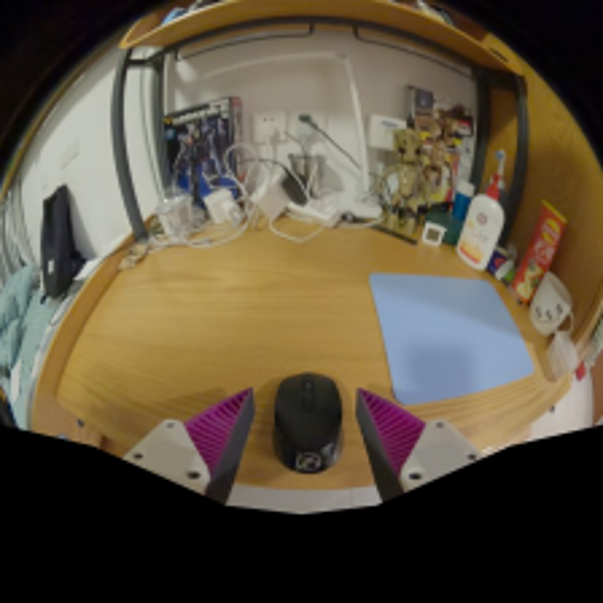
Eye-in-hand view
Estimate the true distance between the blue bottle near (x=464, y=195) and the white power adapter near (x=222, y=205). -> 59.0 cm
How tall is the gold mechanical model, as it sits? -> 21.1 cm
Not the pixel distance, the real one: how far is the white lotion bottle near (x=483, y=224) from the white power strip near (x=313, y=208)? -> 34.8 cm
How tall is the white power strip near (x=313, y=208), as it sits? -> 4.0 cm
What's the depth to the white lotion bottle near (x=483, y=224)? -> 32.0 cm
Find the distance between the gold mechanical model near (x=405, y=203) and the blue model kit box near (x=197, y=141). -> 50.3 cm
